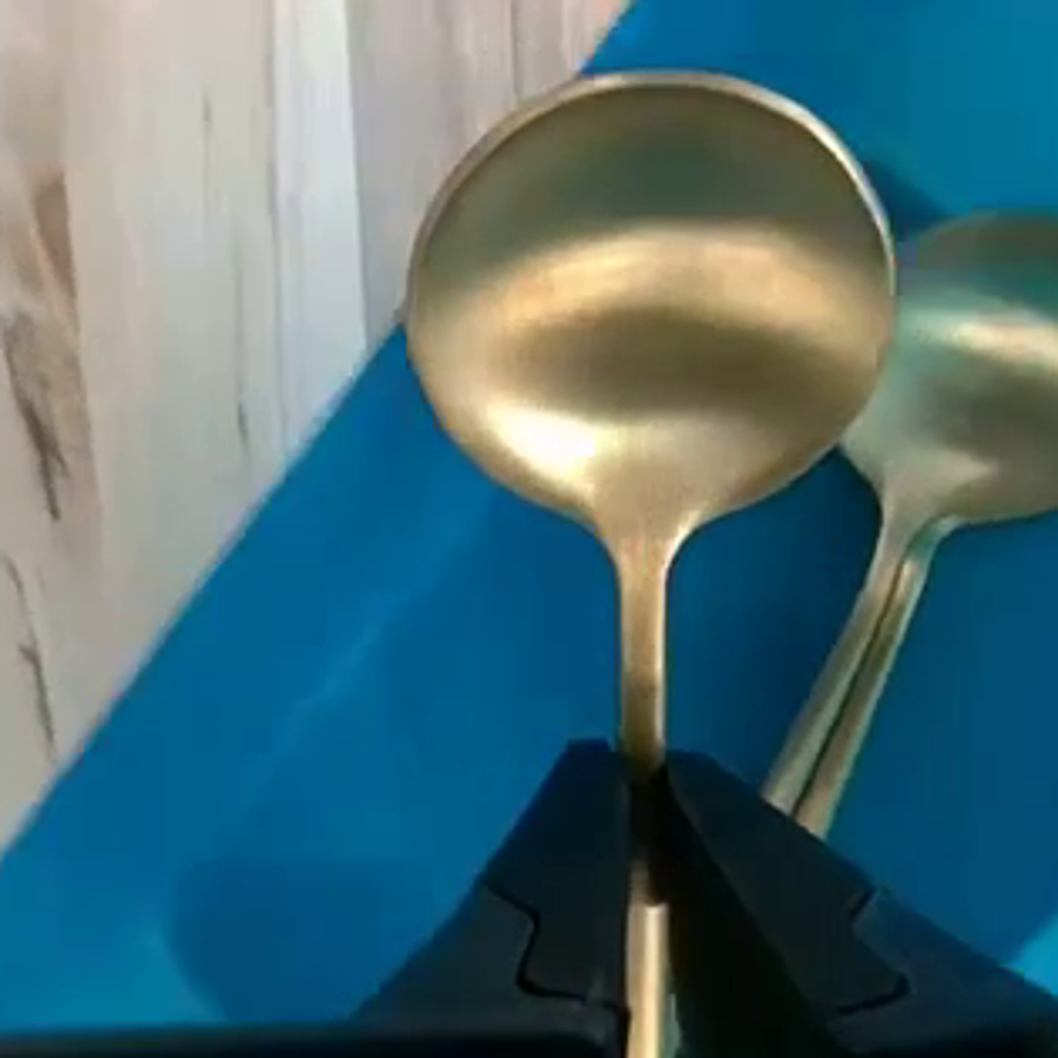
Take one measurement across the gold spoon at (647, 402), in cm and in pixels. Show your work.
Real size ≈ 3.7 cm
Opposite edges: (412, 269), (786, 481)
Size in pixels = √((786 − 412)² + (481 − 269)²) = 430 px
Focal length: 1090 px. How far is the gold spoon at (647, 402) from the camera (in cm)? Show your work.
Distance from the camera = focal length × real size ÷ size in pixels = 1090 × 3.7 ÷ 430 = 9.4 cm
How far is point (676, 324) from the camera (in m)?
0.092
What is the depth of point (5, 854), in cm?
18.0
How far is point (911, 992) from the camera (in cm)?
6.1
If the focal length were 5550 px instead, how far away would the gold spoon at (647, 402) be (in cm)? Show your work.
Distance from the camera = focal length × real size ÷ size in pixels = 5550 × 3.7 ÷ 430 = 47.8 cm
